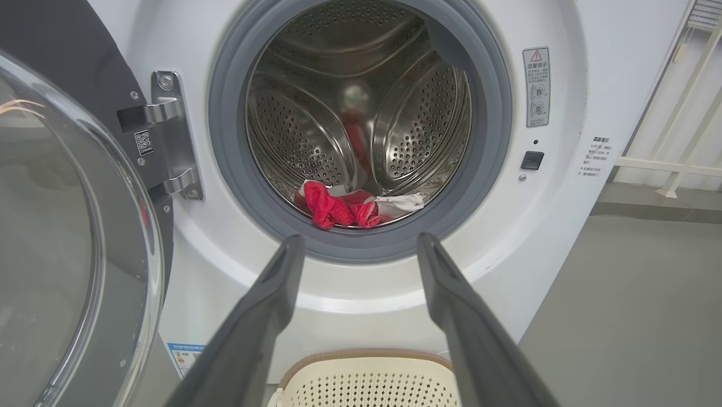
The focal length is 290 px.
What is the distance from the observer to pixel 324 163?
2.421 ft

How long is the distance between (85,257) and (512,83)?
0.428 metres

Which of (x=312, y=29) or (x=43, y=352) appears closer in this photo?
(x=43, y=352)

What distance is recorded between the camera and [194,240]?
1.209ft

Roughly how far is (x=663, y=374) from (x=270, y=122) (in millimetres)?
1097

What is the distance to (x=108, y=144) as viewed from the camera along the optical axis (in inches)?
6.05

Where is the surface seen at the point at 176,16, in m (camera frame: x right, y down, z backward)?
(-0.174, -0.176, -0.269)

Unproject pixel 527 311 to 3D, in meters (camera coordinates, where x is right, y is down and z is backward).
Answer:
(0.269, 0.175, -0.451)

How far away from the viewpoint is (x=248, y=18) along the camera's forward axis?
0.273m

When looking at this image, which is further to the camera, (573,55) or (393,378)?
(393,378)

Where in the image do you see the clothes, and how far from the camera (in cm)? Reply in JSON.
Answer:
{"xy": [341, 208], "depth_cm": 45.3}

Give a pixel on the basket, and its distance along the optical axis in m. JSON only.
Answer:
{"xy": [360, 355], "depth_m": 0.465}

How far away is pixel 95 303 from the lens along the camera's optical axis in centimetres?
22.0

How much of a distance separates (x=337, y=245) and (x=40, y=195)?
298mm

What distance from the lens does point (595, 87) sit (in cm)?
29.7

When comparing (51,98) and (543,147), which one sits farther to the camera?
(543,147)

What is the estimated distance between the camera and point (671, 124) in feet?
3.975

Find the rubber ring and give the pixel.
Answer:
(225, 136)

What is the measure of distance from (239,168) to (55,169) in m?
0.173

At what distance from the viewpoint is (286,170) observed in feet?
2.417
